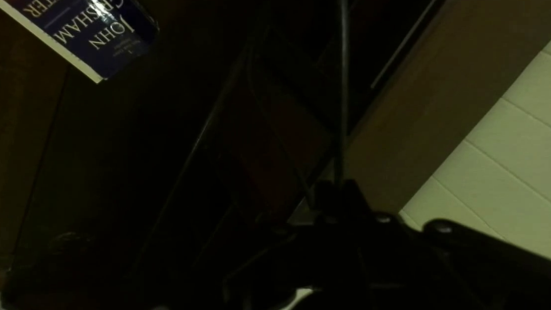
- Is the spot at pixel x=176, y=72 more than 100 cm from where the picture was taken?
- nope
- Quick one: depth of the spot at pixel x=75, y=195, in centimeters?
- 59.0 cm
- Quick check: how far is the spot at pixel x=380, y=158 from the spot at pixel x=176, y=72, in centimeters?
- 32.0 cm
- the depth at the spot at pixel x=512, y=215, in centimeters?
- 55.7 cm
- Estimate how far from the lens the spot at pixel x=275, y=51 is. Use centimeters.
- 52.1 cm
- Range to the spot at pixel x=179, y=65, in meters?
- 0.536 m
